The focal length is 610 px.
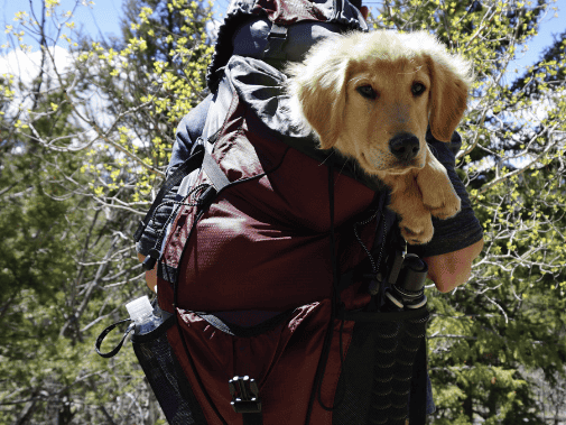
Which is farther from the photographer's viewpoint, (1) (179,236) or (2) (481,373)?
(2) (481,373)

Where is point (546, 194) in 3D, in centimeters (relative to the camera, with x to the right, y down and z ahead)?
(284, -19, 633)

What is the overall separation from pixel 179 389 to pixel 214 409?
10 cm

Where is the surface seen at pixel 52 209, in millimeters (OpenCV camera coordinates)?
(-2896, -51, 8180)

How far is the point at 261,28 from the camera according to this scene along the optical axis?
1.39 meters

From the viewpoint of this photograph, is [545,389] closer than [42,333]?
No

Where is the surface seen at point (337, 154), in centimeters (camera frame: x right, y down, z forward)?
(11, -11, 119)

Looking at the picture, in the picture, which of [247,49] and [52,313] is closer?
[247,49]

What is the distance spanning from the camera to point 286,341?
115cm

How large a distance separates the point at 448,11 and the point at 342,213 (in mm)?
6292

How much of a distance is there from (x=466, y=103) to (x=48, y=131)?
867 cm

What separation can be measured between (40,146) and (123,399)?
3.89 m

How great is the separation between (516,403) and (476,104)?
743 cm

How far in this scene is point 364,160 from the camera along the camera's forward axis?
1.14m

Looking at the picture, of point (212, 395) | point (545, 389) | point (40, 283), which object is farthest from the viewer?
point (545, 389)

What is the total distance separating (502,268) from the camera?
18.4 feet

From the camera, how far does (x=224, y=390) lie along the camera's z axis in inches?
47.7

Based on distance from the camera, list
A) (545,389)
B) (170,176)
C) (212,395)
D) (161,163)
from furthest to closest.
(545,389) → (161,163) → (170,176) → (212,395)

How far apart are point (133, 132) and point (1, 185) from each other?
3.58 meters

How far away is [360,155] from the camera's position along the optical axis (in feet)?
3.78

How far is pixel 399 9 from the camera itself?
6.28 meters

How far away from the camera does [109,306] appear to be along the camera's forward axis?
10.9 meters

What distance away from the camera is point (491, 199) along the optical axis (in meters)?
7.57
